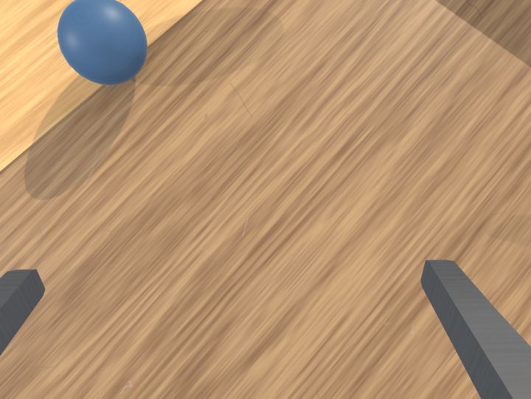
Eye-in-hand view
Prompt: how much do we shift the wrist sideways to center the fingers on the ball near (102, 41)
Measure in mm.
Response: left 57 mm

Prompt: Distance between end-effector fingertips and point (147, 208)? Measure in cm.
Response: 9.2 cm

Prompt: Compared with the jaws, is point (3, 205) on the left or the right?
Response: left

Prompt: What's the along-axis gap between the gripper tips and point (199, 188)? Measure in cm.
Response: 8.0 cm

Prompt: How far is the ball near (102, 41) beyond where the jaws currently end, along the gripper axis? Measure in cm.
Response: 9.1 cm

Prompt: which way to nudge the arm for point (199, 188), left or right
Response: left

